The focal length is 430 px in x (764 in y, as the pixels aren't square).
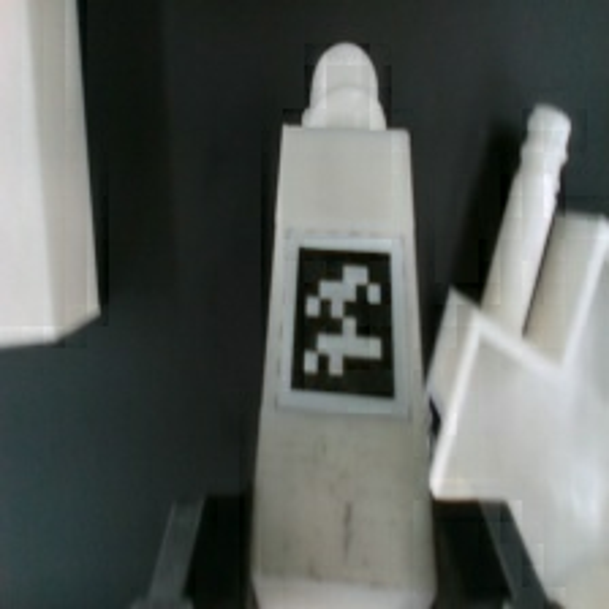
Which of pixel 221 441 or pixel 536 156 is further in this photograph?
pixel 221 441

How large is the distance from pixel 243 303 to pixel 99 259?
0.201ft

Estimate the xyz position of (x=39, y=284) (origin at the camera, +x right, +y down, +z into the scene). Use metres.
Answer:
(-0.097, -0.003, 0.155)

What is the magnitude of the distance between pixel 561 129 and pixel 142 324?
170 millimetres

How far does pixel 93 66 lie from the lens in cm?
17.2

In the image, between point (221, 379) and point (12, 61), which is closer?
point (12, 61)

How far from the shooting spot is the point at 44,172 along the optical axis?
0.502 ft

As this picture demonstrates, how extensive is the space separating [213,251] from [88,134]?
0.186 ft

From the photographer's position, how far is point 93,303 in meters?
0.181

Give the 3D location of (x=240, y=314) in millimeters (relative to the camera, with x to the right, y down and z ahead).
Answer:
(-29, 3, 180)

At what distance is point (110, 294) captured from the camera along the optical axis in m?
0.182

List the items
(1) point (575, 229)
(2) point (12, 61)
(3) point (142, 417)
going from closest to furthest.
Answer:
1. (2) point (12, 61)
2. (1) point (575, 229)
3. (3) point (142, 417)

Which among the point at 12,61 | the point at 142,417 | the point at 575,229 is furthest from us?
the point at 142,417

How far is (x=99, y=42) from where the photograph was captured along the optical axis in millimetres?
171

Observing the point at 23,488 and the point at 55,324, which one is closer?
the point at 55,324

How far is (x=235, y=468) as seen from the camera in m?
0.188

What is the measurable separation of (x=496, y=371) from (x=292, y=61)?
0.355 feet

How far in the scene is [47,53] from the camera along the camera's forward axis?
15.5 centimetres

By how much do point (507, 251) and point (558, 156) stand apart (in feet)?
0.085

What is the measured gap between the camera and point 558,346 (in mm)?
166

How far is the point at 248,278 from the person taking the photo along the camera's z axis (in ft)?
0.584

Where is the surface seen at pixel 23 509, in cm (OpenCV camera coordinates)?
(-13.0, 5.4, 19.5)
